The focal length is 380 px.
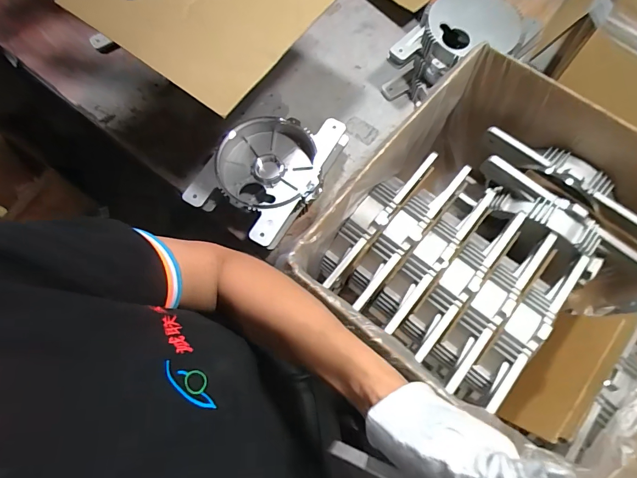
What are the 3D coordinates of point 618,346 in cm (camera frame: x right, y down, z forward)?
(37.1, 13.3, 47.0)

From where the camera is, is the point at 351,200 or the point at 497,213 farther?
the point at 497,213

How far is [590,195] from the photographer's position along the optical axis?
53.7 centimetres

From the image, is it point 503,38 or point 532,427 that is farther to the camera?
point 503,38

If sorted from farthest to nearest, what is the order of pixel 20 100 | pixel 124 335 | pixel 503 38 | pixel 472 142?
pixel 20 100, pixel 503 38, pixel 472 142, pixel 124 335

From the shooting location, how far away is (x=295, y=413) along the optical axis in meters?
0.369

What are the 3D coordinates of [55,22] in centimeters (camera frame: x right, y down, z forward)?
(-58.8, -48.5, 85.2)

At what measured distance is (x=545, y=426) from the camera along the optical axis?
0.461 m

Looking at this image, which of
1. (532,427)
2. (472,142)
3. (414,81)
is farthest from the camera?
(414,81)

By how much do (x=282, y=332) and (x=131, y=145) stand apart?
0.655 metres

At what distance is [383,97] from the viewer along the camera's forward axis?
0.823m

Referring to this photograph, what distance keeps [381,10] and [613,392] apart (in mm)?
885

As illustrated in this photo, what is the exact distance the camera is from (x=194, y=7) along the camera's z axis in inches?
27.80

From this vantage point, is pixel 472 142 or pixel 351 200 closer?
pixel 351 200

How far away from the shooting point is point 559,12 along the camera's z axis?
2.890 feet

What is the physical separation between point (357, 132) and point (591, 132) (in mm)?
413

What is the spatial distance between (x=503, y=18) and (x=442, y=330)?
24.61 inches

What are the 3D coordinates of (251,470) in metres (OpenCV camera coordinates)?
(-0.043, 0.150, 0.248)

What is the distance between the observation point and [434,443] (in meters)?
0.199

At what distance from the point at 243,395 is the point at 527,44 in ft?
2.767

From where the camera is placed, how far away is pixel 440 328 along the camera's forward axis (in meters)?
0.490

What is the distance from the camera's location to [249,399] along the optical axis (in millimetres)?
280

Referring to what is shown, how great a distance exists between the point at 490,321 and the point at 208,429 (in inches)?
14.85
